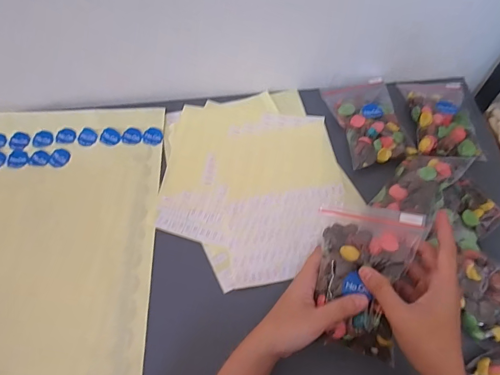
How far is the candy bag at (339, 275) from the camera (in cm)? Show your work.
Endpoints: (375, 207), (376, 358)
True size ≈ 13.9 cm
Apparent size = √((376 − 375)² + (358 − 207)²) = 151 px
Focal length ≈ 360 px
Distance from the camera = focal length × true size / apparent size = 360 × 13.9 / 151 = 33.1 cm
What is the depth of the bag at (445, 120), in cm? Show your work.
Endpoints: (396, 84), (483, 158)
True size ≈ 16.1 cm
Apparent size = √((483 − 396)² + (158 − 84)²) = 114 px
Distance from the camera = focal length × true size / apparent size = 360 × 16.1 / 114 = 50.8 cm
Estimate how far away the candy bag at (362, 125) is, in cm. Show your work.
Endpoints: (349, 85), (384, 163)
True size ≈ 11.9 cm
Apparent size = √((384 − 349)² + (163 − 85)²) = 85 px
Distance from the camera = focal length × true size / apparent size = 360 × 11.9 / 85 = 50.4 cm
